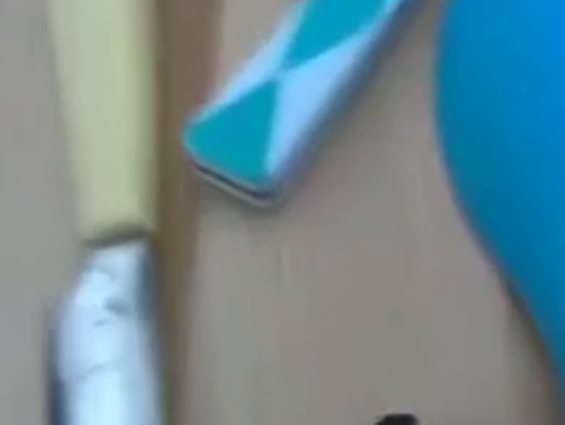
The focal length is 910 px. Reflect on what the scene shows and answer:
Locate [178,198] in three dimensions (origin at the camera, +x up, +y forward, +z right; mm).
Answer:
(2, 125, -13)

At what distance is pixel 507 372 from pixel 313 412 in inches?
0.90

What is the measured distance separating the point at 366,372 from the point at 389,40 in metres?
0.04

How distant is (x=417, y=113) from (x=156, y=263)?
0.119 ft

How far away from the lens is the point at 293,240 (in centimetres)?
11.7

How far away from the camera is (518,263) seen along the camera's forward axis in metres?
0.10

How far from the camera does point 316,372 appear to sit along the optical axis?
108mm

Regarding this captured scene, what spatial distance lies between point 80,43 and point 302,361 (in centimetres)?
5.4

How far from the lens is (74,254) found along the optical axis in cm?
11.7

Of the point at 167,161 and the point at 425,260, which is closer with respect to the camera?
the point at 425,260

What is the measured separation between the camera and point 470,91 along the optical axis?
0.11 m

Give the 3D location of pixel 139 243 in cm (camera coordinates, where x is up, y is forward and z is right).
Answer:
(-0.4, 11.6, -1.6)

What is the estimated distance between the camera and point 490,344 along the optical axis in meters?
0.10

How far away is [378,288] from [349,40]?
0.04m

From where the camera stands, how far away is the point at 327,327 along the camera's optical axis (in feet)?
0.36

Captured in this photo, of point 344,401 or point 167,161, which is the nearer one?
point 344,401

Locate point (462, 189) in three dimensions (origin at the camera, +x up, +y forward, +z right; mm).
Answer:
(3, 105, 21)

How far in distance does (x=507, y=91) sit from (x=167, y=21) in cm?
5.9

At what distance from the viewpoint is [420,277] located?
10.6 centimetres

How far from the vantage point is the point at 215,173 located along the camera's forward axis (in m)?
0.12
